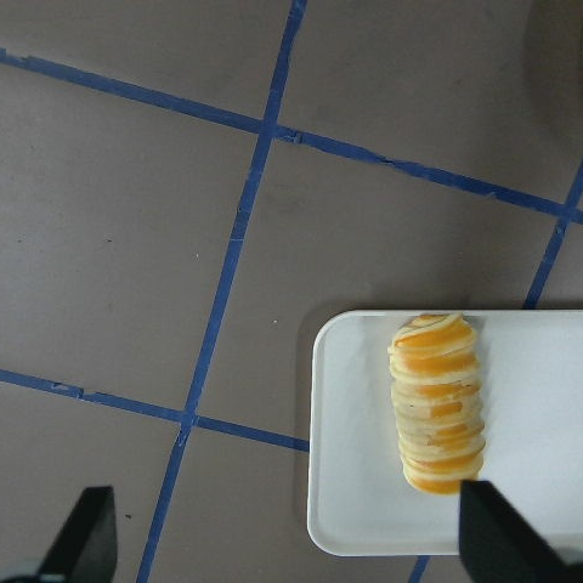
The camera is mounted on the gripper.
How far is the plate at (553, 391) displaced sideways from the gripper fingers? (in centimetres) Roughly is fine.
Right by 24 cm.
How far must the end effector move forward until its tips are level with the plate at (553, 391)? (in centimetres) Roughly is fine.
29 cm.
